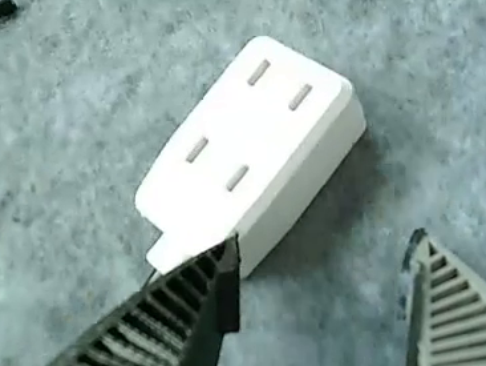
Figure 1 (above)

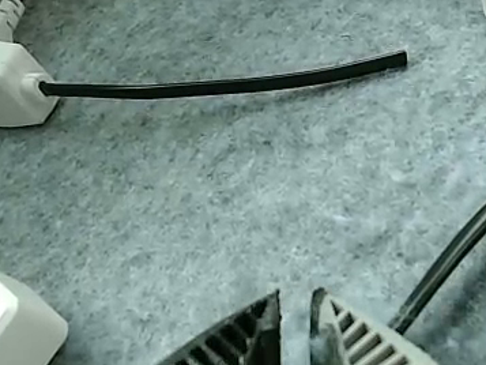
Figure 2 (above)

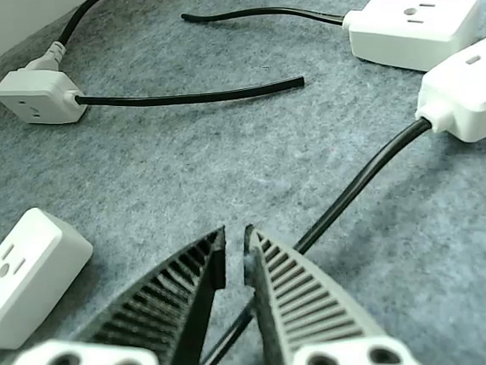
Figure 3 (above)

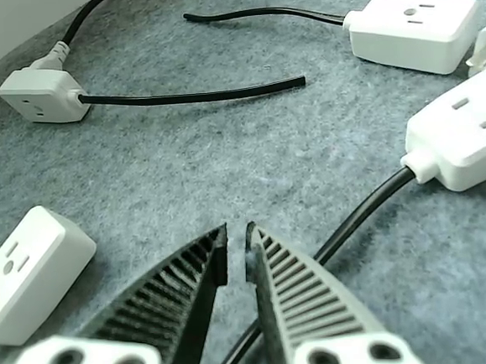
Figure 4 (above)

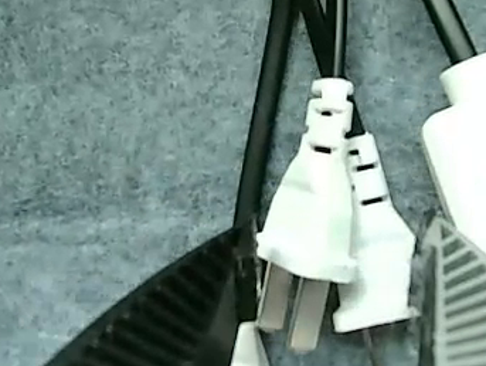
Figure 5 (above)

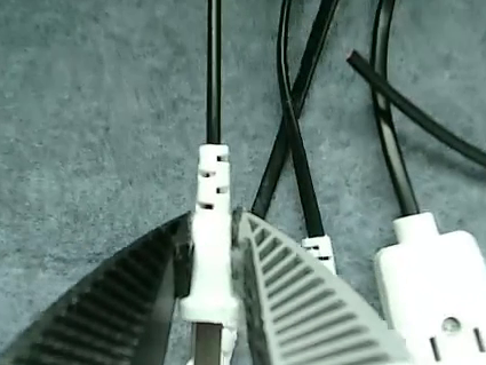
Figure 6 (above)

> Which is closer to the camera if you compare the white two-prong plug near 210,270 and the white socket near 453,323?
the white two-prong plug
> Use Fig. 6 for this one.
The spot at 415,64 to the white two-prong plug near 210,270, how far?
9.9 cm
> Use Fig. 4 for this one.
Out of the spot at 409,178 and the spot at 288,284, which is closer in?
the spot at 288,284
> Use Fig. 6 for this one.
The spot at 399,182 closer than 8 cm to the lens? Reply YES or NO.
NO
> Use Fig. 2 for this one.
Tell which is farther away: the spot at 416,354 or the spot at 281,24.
the spot at 281,24
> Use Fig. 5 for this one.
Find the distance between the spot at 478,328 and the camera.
9.2 cm
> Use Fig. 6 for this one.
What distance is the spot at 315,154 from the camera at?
17.0 cm
